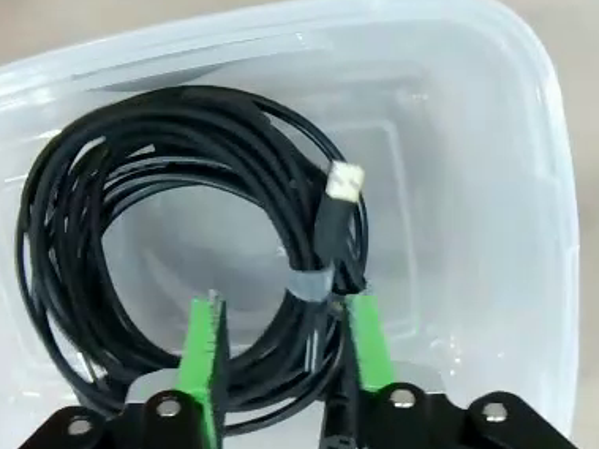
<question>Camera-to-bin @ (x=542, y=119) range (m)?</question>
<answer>~0.169 m</answer>
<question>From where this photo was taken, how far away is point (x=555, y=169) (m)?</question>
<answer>~0.171 m</answer>
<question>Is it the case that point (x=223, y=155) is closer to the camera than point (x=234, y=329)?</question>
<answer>Yes</answer>
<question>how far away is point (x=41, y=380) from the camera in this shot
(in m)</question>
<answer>~0.326 m</answer>
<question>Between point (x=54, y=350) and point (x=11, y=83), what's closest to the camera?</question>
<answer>Point (x=11, y=83)</answer>
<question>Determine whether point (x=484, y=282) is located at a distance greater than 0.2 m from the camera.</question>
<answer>Yes</answer>
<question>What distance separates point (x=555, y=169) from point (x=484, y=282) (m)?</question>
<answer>~0.138 m</answer>
